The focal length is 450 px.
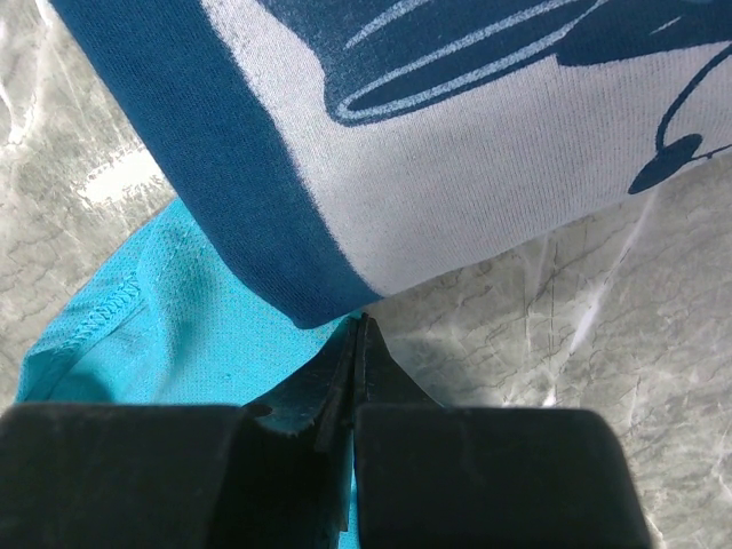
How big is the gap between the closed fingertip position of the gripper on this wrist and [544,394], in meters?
0.071

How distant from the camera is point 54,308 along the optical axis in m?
0.156

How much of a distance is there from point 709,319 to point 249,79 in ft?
0.498

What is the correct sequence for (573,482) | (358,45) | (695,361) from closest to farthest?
(573,482) < (358,45) < (695,361)

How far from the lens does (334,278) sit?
4.22 inches

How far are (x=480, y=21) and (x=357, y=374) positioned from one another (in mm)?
70

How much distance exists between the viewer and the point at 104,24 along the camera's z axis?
7.6cm

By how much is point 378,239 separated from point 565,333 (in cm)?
8.4

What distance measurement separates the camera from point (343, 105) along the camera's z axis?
77 millimetres

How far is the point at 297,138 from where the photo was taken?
0.270ft

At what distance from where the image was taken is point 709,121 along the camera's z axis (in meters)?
0.075

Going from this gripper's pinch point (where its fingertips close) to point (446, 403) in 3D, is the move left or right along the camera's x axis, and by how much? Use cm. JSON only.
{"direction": "right", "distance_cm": 3.2}

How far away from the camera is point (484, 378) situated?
15.8 cm

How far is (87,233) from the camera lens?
0.142 metres

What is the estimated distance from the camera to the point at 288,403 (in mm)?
80

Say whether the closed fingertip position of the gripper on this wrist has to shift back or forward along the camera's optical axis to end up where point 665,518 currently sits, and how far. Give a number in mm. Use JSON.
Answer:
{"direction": "forward", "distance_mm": 38}

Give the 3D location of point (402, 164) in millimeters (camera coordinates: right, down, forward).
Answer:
(5, -20, 84)

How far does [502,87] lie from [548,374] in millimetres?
112

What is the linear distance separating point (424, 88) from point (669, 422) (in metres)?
0.158

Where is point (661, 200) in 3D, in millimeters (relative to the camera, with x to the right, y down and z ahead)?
(81, -20, 125)

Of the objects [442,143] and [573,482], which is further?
[442,143]

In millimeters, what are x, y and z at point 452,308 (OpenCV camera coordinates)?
(25, 12, 146)

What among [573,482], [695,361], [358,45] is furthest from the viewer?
[695,361]

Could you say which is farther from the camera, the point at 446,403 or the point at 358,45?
the point at 446,403

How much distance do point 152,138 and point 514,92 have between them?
2.70 inches

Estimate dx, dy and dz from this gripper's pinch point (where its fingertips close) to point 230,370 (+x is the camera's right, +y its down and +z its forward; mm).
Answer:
(-46, 16, 10)

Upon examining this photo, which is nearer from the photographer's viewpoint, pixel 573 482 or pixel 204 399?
pixel 573 482
